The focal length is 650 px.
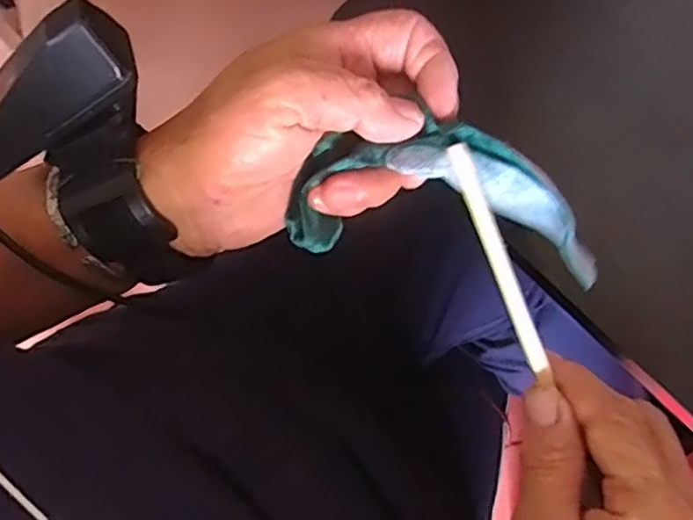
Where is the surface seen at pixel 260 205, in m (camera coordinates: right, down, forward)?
(-0.034, -0.021, 0.257)

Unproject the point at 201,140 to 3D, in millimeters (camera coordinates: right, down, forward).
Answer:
(-51, -42, 229)

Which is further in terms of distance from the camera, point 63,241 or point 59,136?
point 63,241

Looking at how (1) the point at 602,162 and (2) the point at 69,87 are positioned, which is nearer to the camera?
(2) the point at 69,87

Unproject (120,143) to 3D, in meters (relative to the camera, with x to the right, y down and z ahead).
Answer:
(-0.085, -0.044, 0.245)

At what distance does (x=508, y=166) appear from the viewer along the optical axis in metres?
0.24

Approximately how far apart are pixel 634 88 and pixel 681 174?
0.10m

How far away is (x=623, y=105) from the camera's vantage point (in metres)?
0.64

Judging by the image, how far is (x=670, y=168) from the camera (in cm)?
63.0

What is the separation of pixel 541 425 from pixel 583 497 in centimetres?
2.8

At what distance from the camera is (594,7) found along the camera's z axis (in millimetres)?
633

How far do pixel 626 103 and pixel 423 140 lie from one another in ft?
1.57

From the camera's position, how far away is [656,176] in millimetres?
637

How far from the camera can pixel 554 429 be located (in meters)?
0.24

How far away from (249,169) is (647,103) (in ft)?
1.75

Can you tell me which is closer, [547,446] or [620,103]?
[547,446]

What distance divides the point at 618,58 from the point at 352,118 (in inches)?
19.86

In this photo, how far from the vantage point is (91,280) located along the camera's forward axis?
0.886 ft

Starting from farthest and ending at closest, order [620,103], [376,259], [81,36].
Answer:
[620,103] → [376,259] → [81,36]

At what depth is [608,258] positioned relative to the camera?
0.66m

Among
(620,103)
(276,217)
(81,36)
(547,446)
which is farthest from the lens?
(620,103)

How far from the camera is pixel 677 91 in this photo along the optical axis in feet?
2.04

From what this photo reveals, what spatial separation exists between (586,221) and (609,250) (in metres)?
0.04
